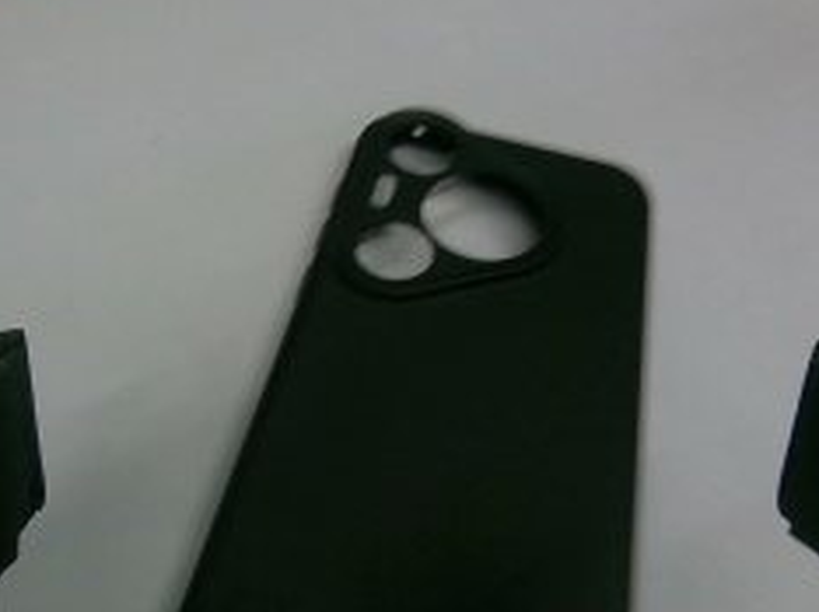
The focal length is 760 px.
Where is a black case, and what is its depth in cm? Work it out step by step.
Location: (439, 456)
Endpoints: (250, 430), (635, 449)
Apparent span = sqrt((635 - 250)**2 + (449 - 430)**2) = 385 px
Real span ~ 7.7 cm
Distance from the camera = focal length * real span / apparent span = 760 * 7.7 / 385 = 15.2 cm
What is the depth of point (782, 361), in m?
0.18
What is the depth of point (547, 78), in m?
0.23
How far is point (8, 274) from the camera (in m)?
0.18
